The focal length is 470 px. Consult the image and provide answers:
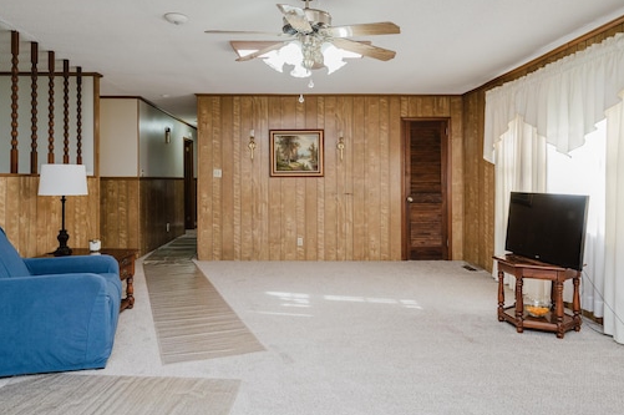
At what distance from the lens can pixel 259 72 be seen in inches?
218

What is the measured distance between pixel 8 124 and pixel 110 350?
3.87 metres

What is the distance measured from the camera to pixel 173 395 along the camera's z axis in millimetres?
2509

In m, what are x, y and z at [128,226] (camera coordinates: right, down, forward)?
(-2.82, 0.29, 7.12)

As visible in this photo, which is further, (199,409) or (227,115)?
(227,115)

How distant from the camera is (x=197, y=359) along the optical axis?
3047 millimetres

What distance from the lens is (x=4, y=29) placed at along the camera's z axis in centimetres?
394

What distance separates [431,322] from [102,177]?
215 inches

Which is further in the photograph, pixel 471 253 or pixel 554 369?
pixel 471 253

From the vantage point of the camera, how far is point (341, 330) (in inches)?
144

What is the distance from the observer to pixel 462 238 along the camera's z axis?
7013mm

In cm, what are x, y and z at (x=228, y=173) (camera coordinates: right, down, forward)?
(-123, -49, 686)

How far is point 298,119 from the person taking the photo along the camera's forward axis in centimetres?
694

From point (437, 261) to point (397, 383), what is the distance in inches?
175

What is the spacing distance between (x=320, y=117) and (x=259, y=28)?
3.06 meters

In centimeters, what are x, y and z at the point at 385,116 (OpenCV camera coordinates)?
(108, -134, 699)

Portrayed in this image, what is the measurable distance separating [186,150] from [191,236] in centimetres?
205

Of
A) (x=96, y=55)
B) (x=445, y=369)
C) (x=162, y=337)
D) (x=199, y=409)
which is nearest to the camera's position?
(x=199, y=409)

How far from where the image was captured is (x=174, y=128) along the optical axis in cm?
944

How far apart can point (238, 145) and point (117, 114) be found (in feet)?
6.41

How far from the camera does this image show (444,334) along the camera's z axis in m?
3.59

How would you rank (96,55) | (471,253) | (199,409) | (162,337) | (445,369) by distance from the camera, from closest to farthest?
1. (199,409)
2. (445,369)
3. (162,337)
4. (96,55)
5. (471,253)

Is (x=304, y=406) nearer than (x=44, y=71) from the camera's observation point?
Yes
